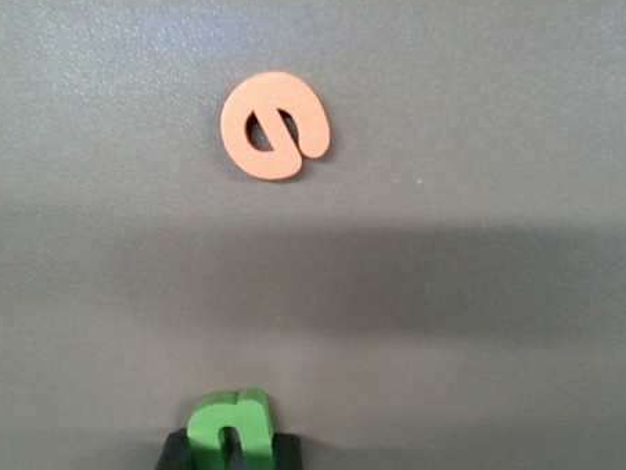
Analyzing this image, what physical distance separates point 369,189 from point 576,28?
0.204ft

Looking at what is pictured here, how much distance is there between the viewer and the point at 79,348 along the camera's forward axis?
0.486 ft

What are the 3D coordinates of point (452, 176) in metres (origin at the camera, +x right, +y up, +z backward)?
(0.035, 0.015, -0.142)

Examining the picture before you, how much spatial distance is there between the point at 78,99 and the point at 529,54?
0.375 ft

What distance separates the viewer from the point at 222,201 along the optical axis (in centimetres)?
14.3

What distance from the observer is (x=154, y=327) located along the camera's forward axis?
0.483ft

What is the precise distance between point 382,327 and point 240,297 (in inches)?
1.58

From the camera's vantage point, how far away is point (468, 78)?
0.455 ft

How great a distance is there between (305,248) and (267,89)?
0.137ft

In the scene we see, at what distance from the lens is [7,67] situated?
137 mm

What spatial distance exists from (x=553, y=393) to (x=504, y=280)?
0.036 meters

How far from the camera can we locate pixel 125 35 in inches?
5.36

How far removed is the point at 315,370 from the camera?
150mm

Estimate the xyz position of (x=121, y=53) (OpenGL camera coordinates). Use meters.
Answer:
(-0.049, 0.046, -0.137)

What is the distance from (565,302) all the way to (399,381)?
49mm

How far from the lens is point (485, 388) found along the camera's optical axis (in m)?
0.151

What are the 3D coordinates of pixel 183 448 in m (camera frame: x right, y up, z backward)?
(-0.036, -0.059, -0.142)

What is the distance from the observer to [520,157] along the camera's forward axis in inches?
5.58
